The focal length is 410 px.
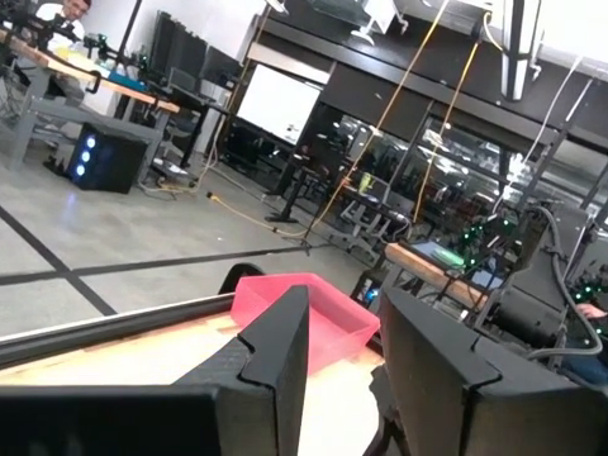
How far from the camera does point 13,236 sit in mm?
2131

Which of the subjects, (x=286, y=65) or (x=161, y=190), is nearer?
(x=161, y=190)

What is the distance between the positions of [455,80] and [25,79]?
3794 millimetres

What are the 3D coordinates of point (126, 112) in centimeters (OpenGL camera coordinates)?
(-153.9, 100.2, -354.9)

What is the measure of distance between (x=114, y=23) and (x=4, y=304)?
3350 millimetres

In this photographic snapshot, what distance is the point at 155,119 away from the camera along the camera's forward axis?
360.9 centimetres

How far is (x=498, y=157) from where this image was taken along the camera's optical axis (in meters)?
4.034

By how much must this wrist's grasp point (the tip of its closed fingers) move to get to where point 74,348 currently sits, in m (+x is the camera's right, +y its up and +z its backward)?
(-0.269, -0.116, -0.348)

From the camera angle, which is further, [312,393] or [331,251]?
[331,251]

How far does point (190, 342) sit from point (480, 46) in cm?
449.4

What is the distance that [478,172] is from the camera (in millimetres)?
4101

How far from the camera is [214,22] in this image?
4.714 metres

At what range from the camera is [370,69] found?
14.890 ft

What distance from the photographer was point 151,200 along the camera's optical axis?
3.603 meters

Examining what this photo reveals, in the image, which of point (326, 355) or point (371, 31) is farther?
point (371, 31)

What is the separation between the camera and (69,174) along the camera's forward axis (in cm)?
314.5

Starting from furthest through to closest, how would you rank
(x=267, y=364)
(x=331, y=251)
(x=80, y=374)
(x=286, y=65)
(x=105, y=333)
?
1. (x=286, y=65)
2. (x=331, y=251)
3. (x=105, y=333)
4. (x=80, y=374)
5. (x=267, y=364)

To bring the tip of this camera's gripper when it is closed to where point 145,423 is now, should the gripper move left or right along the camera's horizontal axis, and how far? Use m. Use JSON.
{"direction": "left", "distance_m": 0.025}

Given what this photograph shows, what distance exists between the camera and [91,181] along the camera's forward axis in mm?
3137

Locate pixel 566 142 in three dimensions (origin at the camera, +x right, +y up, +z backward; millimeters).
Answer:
(2479, 806, -3834)

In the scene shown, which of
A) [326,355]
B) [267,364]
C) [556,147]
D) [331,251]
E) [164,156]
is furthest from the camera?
[331,251]

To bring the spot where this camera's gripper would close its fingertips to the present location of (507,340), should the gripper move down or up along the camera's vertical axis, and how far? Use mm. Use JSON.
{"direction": "down", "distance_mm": 95}

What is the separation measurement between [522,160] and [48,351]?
431.9cm

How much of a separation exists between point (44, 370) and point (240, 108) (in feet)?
15.434

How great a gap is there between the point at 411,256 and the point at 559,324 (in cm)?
168.0

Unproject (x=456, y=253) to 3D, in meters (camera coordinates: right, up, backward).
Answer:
(0.939, -0.160, -2.515)

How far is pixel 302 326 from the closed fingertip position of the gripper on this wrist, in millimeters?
28
